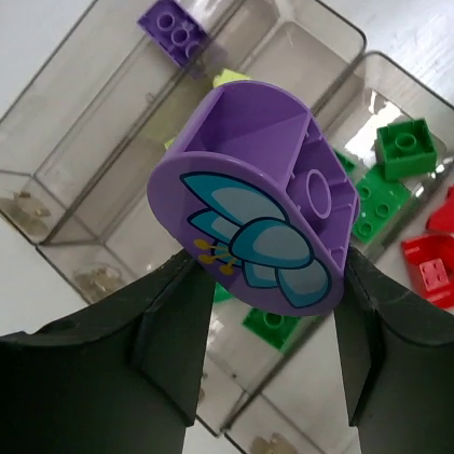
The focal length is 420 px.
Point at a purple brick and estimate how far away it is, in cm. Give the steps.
Pixel: (168, 23)
Endpoints: (159, 44), (189, 15)
Size in the image = sqrt((189 - 159)^2 + (44 - 15)^2) = 42 px
Physical size: about 3.0 cm
Distance = focal length * physical size / size in the image = 420 * 3.0 / 42 = 30.0 cm
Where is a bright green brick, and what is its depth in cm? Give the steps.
Pixel: (406, 151)
Endpoints: (377, 157), (431, 142)
Size in the image = sqrt((431 - 377)^2 + (157 - 142)^2) = 56 px
Physical size: about 3.4 cm
Distance = focal length * physical size / size in the image = 420 * 3.4 / 56 = 25.5 cm
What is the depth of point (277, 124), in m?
0.112
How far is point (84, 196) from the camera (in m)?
0.278
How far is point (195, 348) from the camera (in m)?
0.119
